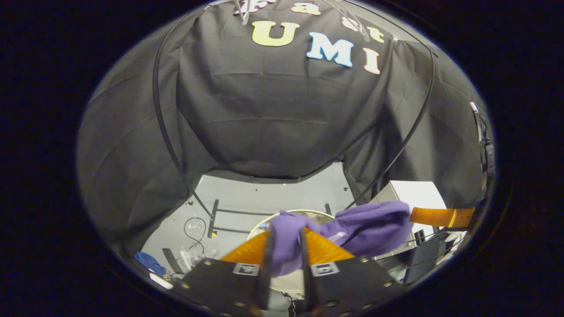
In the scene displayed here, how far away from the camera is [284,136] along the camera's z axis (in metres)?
0.990

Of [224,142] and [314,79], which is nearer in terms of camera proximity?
[314,79]

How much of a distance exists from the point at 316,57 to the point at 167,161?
1.270 m

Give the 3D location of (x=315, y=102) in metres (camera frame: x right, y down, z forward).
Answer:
(0.230, -0.459, 0.881)

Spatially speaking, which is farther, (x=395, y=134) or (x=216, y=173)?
(x=216, y=173)

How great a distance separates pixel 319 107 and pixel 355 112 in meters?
0.347

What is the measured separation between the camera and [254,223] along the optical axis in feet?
2.714

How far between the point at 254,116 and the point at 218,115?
24.4cm

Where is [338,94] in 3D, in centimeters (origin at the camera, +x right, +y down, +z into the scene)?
(40.5, -55.1, 86.2)

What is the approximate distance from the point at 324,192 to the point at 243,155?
71.7 cm

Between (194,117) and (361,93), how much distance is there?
1278mm

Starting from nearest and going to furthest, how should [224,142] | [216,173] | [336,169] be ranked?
[224,142], [216,173], [336,169]

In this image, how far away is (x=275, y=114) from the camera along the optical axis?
889mm

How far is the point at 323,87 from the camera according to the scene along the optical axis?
0.821 meters

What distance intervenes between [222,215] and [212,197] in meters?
0.187

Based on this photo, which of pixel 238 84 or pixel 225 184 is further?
pixel 225 184

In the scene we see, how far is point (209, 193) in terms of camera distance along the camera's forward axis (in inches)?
37.03

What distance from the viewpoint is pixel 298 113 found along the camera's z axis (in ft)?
2.982

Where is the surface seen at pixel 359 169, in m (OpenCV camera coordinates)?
(0.764, 0.092, 1.243)

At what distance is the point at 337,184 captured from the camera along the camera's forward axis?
1182 mm

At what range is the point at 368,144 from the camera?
1160mm

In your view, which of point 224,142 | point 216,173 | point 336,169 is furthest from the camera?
point 336,169

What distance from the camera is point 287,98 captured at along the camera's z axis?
32.98 inches
